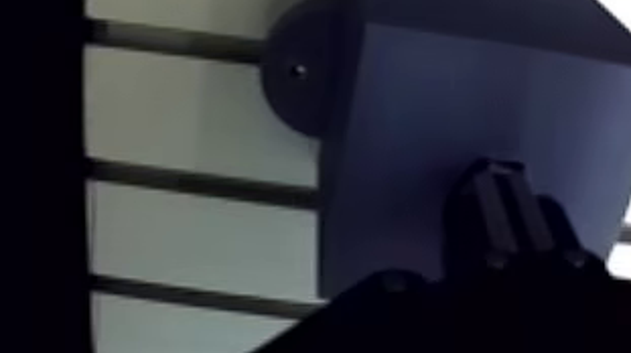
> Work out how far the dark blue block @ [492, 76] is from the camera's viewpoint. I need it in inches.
6.6
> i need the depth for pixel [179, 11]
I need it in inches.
9.2
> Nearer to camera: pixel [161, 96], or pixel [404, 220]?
pixel [404, 220]
